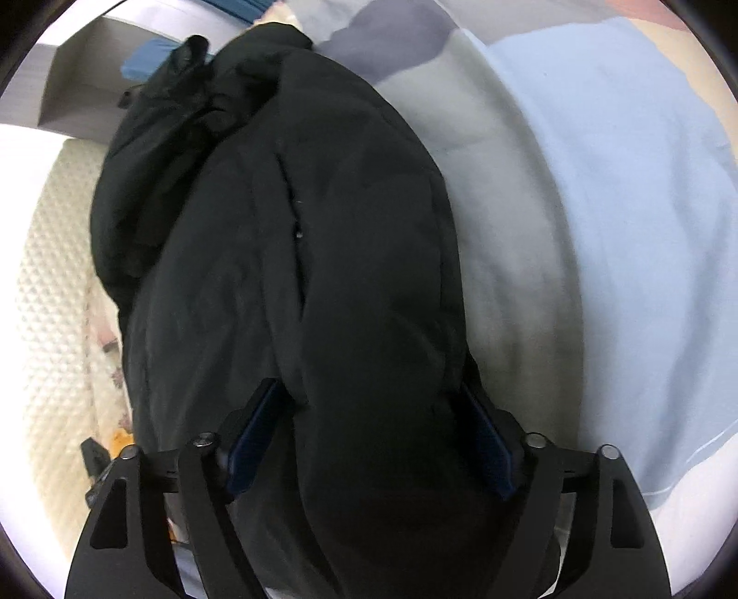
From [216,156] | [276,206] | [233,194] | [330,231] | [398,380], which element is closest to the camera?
[398,380]

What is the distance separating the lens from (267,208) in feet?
0.495

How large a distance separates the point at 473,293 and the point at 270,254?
0.323 feet

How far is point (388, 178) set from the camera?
0.100 meters

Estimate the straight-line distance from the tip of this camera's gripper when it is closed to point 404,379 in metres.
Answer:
0.046

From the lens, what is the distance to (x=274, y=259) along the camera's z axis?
134mm

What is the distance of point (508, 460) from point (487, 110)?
0.456ft

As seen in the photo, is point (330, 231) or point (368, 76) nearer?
point (330, 231)

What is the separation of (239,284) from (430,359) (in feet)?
0.371

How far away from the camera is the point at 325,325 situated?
9.8cm

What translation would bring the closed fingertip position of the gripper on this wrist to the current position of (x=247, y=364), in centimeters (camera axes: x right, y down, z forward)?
(-6.1, -0.8, 0.3)

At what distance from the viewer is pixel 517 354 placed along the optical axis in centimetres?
9.3

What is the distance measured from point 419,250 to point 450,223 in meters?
0.021

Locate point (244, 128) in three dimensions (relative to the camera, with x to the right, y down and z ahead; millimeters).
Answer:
(-102, -150, 186)

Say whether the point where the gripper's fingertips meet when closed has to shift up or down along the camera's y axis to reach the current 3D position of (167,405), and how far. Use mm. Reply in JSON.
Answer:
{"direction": "down", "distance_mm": 35}

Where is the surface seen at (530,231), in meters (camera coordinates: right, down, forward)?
(0.063, -0.029, 0.092)

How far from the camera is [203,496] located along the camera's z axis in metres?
0.048

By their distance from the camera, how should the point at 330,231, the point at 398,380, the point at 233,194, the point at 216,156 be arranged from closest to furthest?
the point at 398,380
the point at 330,231
the point at 233,194
the point at 216,156

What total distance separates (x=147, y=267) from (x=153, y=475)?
0.347 m

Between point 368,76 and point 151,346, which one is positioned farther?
point 151,346

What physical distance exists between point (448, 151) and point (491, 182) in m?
0.028

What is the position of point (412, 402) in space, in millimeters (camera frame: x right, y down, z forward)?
(15, 30, 86)

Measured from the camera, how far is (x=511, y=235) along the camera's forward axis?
9.7 cm

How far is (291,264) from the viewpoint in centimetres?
12.6

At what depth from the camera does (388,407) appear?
86 mm

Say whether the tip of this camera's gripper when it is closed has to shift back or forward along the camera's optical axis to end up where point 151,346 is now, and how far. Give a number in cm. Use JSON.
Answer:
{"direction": "forward", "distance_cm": 5.9}

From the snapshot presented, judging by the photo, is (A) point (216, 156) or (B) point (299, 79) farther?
(A) point (216, 156)
